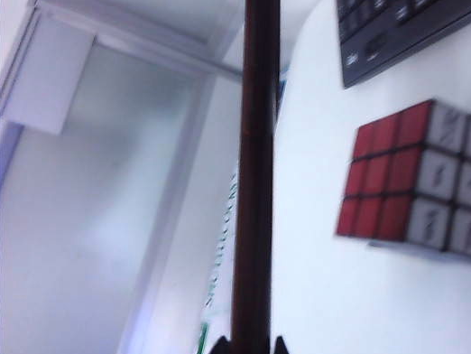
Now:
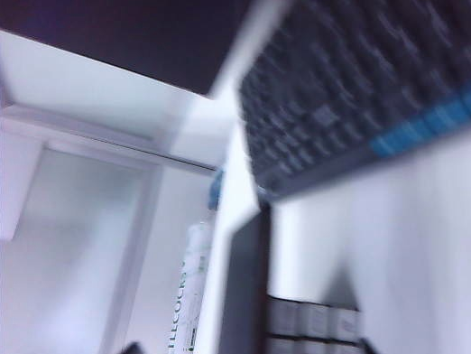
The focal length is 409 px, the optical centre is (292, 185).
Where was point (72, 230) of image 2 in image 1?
[119, 134]
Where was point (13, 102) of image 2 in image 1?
out of view
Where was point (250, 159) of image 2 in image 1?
[338, 25]
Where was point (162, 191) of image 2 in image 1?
[213, 104]
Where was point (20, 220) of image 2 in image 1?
[66, 118]
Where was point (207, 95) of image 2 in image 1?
out of view
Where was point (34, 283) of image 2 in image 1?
[79, 183]
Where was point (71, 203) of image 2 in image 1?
[119, 106]
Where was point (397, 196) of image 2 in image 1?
out of view
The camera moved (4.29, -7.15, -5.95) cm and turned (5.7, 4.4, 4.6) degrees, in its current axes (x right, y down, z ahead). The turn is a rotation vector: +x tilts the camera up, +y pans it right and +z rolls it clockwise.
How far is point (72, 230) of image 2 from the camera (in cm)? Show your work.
Match in image 1: (119, 134)
Lens distortion: small
Corrected for the turn = (119, 134) rotated by (-5.7, -4.4, -4.6) degrees = (80, 190)
Disparity in y = 190 − 230 = -40 px
Pixels from centre = 190 − 185 = 5 px
Depth = (focal length × move down − pixels from centre × move ahead) / disparity = (409 × (-7.15) − 5 × (-5.95)) / (-40) = (-2924.35 − (-29.75)) / (-40) = -2894.6 / (-40) = 72.4 cm
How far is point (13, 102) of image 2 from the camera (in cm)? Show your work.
Match in image 1: out of view, so can't triangulate
Estimated depth ≈ 68.5 cm
